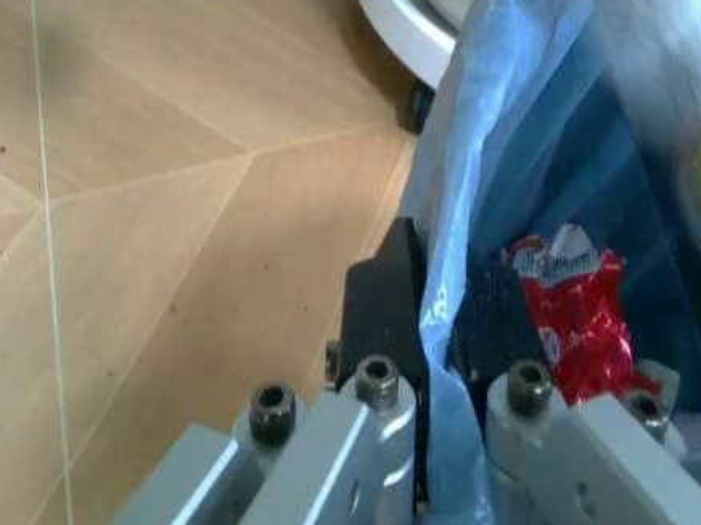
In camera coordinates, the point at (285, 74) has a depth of 0.61 metres.
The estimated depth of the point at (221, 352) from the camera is 0.47 metres.
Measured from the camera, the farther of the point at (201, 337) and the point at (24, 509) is the point at (201, 337).
